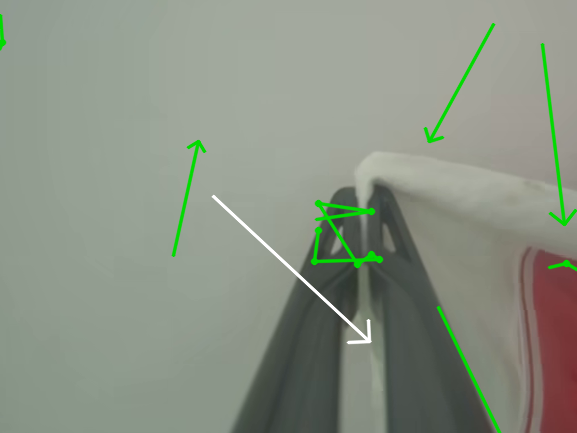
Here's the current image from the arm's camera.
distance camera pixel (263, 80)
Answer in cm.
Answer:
Roughly 31.2 cm
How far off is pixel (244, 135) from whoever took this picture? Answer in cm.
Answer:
Roughly 32.7 cm
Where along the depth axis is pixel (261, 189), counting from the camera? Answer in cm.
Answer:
Roughly 35.1 cm
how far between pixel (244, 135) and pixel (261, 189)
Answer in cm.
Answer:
Roughly 4.8 cm
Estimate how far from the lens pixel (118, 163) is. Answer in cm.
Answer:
Roughly 30.9 cm
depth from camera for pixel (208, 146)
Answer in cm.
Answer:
Roughly 32.4 cm
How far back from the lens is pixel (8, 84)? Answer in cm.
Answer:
Roughly 28.1 cm
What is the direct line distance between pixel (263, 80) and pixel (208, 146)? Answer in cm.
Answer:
Roughly 6.4 cm
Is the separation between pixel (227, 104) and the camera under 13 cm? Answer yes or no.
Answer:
No
